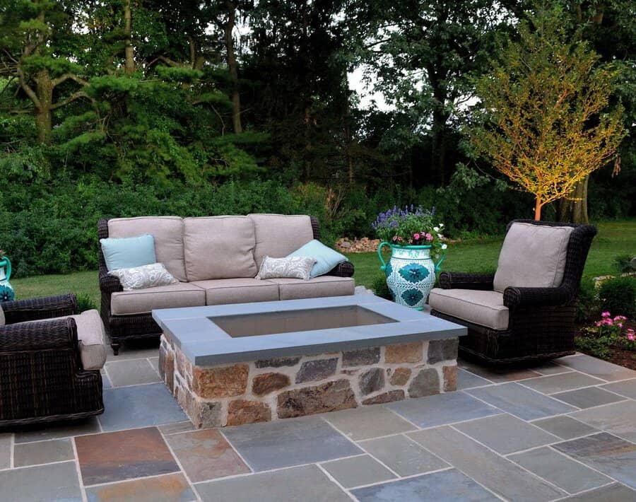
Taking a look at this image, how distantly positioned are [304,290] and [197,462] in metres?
2.66

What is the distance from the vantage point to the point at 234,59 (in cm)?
1334

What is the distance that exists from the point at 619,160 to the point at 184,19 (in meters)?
9.16

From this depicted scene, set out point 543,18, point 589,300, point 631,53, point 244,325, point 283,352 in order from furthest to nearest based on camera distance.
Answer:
point 631,53 > point 543,18 > point 589,300 > point 244,325 > point 283,352

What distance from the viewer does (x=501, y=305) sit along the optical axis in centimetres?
451

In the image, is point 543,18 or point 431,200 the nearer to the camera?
point 543,18

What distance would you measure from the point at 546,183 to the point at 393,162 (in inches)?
216

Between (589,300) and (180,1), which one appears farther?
(180,1)

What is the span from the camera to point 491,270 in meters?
6.38

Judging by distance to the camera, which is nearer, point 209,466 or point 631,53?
point 209,466

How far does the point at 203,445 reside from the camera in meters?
3.27

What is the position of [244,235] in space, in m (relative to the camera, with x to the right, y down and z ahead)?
(-0.69, -0.14, 6.02)

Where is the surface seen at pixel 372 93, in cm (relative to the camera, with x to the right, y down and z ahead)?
(116, -332, 1358)

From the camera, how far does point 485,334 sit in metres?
4.49

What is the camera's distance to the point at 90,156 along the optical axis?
37.6ft

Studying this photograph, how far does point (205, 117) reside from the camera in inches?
512

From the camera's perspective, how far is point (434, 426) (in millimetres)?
3543

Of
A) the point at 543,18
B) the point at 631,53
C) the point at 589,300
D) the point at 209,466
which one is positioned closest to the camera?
the point at 209,466

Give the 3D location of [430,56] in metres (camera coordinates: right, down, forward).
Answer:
(2.17, -3.77, 12.47)

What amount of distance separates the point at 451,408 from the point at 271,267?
2456mm

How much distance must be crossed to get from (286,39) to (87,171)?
16.5 ft

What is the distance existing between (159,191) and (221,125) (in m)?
3.15

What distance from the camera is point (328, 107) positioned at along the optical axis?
13797 millimetres
